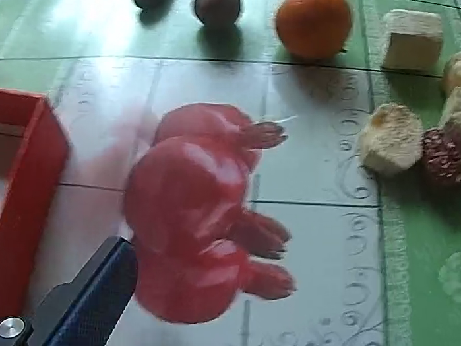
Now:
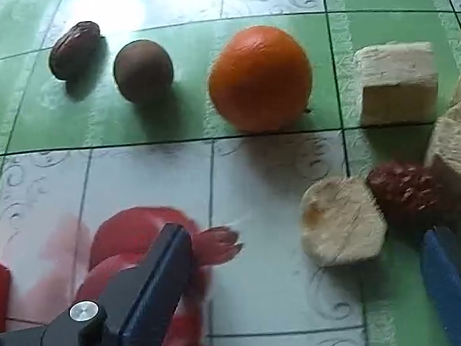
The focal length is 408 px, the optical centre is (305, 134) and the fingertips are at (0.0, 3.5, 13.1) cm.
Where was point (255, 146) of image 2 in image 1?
[300, 71]
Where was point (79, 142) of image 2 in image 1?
[151, 53]
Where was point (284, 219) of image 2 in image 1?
[319, 123]
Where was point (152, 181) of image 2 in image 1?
[214, 87]
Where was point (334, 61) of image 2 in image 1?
[363, 25]
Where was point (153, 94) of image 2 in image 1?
[225, 23]
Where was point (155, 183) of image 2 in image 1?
[216, 89]
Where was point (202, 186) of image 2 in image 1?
[256, 94]
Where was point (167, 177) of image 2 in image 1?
[226, 85]
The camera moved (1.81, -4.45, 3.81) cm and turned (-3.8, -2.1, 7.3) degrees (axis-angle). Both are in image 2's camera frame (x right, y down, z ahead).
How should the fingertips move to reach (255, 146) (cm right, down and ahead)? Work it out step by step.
Match in image 1: (300, 71)
Lens distortion: small
Corrected for the turn = (300, 71) rotated by (3.8, 2.1, -7.3) degrees = (305, 43)
Parallax in y = 43 - 146 = -103 px
Pixels from centre = 43 - 134 = -91 px
Depth = (focal length * move down - pixels from centre * move ahead) / parallax = (408 * (-4.45) - (-91) * 3.81) / (-103) = (-1815.6 - (-346.71)) / (-103) = -1468.89 / (-103) = 14.3 cm
Right of the camera = (x - centre x) * depth / focal length = (255 - 305) * 14.3 / 408 = -1.8 cm
Down from the camera = (y - centre y) * depth / focal length = (146 - 134) * 14.3 / 408 = 0.4 cm
Offset = (right, down, depth) - fingertips = (-1.8, 0.4, 14.3) - (0.0, 3.5, 13.1) = (-1.8, -3.1, 1.2) cm
Between the fingers? no
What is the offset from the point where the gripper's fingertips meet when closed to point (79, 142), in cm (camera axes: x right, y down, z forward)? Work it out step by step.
Match in image 1: (151, 53)
Lens distortion: noticeable, but triangulation still works here
Corrected for the turn = (151, 53) rotated by (3.8, 2.1, -7.3) degrees = (155, 45)
Parallax in y = 45 - 142 = -97 px
Pixels from centre = 45 - 134 = -89 px
Depth = (focal length * move down - pixels from centre * move ahead) / parallax = (408 * (-4.45) - (-89) * 3.81) / (-97) = (-1815.6 - (-339.09)) / (-97) = -1476.51 / (-97) = 15.2 cm
Right of the camera: about -9.4 cm
Down from the camera: about 0.3 cm
Offset = (right, down, depth) - fingertips = (-9.4, 0.3, 15.2) - (0.0, 3.5, 13.1) = (-9.4, -3.2, 2.1) cm
Between the fingers? no
